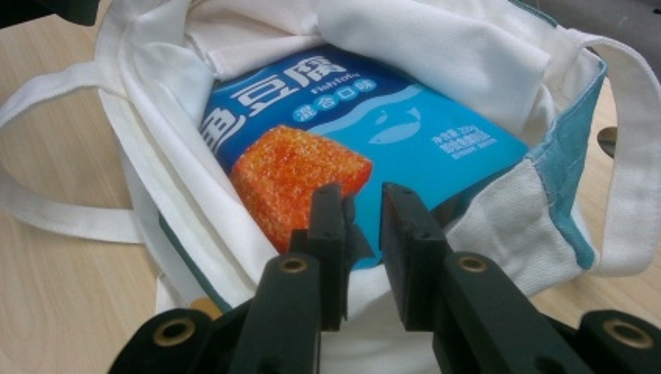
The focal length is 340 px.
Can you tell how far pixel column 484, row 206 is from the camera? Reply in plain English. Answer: Seen from the camera, pixel column 484, row 206 lies at a depth of 12.2 centimeters.
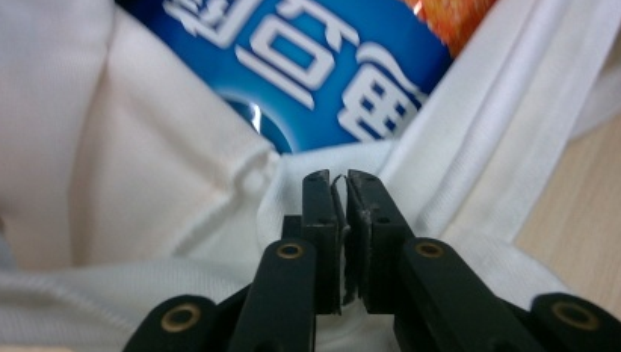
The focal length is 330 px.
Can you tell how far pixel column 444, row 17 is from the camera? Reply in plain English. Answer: Seen from the camera, pixel column 444, row 17 lies at a depth of 13.2 centimeters.
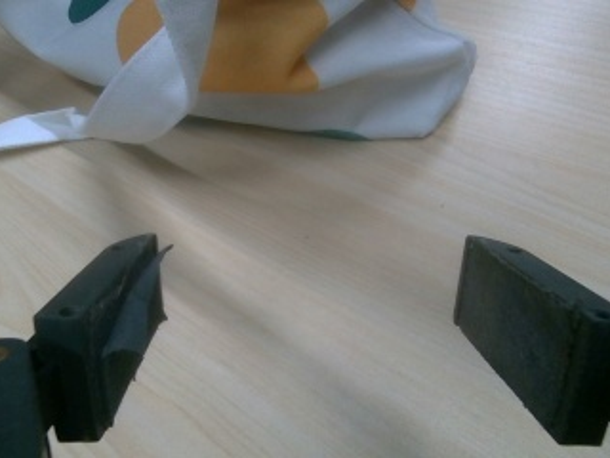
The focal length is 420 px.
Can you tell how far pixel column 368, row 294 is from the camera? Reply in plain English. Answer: Seen from the camera, pixel column 368, row 294 lies at a depth of 16.4 centimeters.
